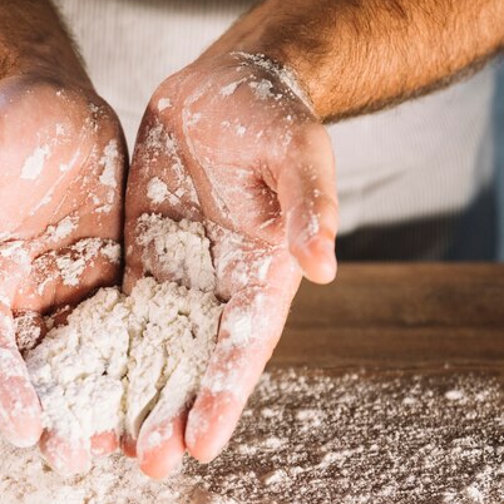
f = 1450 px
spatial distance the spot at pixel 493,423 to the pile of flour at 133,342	6.8 inches
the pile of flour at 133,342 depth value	24.5 inches
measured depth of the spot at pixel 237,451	24.9 inches
